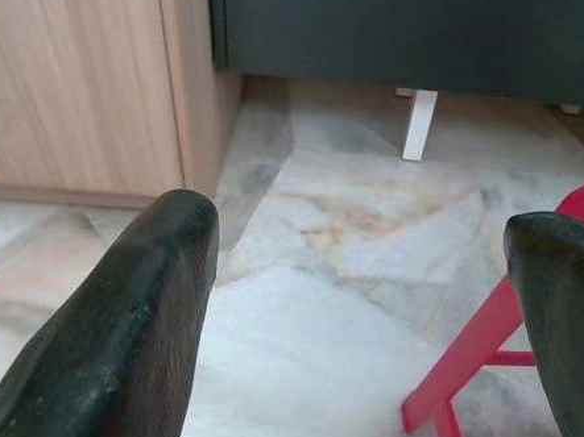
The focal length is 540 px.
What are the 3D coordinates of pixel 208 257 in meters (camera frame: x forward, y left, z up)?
(0.100, 0.015, -0.007)

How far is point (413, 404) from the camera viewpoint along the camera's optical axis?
0.651 metres

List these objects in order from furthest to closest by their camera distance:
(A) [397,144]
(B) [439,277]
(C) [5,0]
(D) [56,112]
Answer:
(A) [397,144] > (B) [439,277] > (D) [56,112] > (C) [5,0]

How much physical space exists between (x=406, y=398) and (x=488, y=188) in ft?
1.576

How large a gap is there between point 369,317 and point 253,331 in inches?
6.59

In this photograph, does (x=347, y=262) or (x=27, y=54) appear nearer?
(x=27, y=54)

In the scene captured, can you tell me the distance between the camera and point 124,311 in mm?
65

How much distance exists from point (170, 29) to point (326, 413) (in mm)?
500

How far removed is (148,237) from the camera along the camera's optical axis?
80 mm

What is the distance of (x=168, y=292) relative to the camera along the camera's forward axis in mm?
73

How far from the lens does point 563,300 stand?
0.080 m

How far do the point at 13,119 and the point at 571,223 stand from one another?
769 millimetres

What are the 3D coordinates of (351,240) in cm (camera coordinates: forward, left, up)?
(88.6, -9.8, -3.6)

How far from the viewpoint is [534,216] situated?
0.311 ft

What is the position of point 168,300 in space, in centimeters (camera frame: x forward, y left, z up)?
(7.3, 1.6, -1.1)

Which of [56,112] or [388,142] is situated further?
[388,142]

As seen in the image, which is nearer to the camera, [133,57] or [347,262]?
[133,57]

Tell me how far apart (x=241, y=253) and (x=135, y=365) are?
798 millimetres

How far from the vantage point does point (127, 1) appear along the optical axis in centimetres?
59.0

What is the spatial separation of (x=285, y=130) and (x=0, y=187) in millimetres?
512

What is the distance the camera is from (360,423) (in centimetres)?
67.5

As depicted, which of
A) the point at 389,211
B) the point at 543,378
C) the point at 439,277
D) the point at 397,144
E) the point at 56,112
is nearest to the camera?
the point at 543,378

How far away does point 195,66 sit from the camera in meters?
0.719
